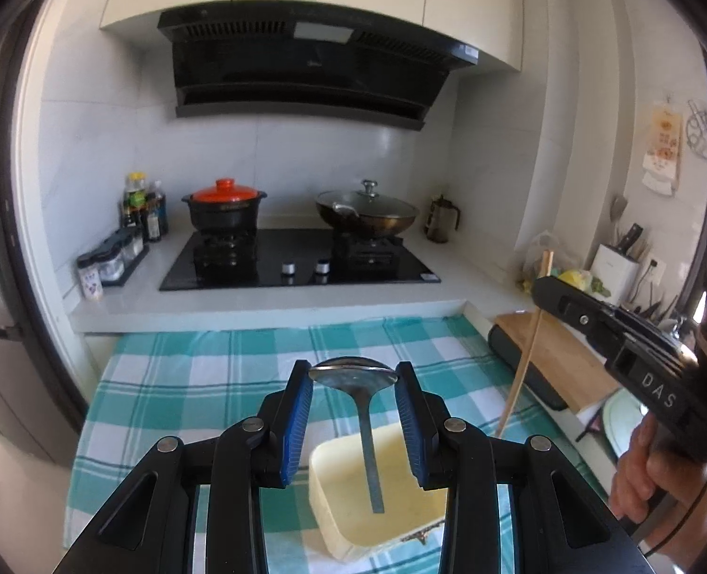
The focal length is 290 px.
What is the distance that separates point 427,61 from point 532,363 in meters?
0.924

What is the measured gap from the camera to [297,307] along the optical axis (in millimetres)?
613

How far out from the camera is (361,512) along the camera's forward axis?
0.293 metres

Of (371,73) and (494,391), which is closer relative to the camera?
(494,391)

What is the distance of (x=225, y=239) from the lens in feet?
2.447

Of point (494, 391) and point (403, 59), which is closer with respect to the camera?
point (494, 391)

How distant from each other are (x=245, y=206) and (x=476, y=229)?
0.791 m

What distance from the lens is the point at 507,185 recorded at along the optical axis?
82.6 cm

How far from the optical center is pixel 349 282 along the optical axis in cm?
73.4

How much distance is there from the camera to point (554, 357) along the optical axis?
50.9cm

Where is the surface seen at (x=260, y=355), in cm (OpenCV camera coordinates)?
(-18.3, 13.4, 54.0)

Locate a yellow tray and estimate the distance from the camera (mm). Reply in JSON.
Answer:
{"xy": [350, 526], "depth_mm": 275}

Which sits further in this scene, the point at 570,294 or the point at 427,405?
the point at 570,294

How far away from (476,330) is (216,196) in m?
0.766

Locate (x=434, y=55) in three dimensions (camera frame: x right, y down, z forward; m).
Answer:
(0.246, -0.704, 0.652)

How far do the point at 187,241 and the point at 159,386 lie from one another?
59.6 centimetres

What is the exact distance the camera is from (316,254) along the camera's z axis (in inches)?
33.89

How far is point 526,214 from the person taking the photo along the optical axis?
30.43 inches
